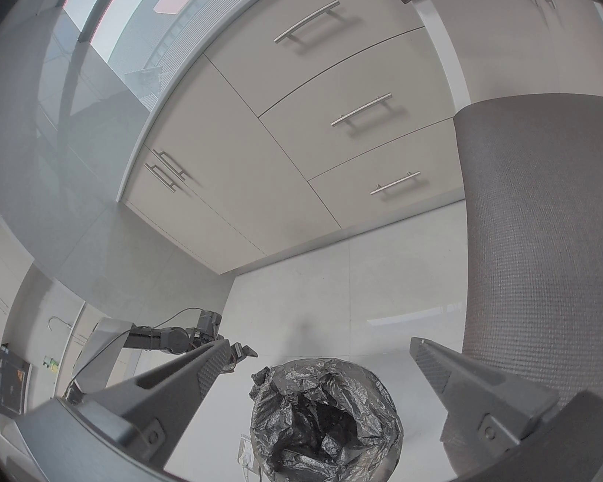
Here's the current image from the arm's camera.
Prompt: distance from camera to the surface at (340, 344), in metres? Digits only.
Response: 0.522

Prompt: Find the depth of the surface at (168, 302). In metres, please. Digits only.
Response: 0.790

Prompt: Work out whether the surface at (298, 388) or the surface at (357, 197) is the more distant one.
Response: surface at (357, 197)

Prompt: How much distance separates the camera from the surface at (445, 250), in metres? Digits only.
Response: 0.493

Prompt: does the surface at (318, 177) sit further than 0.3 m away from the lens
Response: Yes.

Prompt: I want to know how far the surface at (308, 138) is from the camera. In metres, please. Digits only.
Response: 0.455

